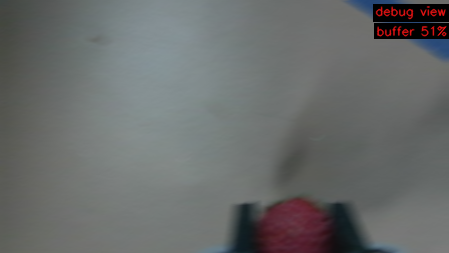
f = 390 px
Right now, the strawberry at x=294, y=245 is 1.1 inches from the gripper tips.
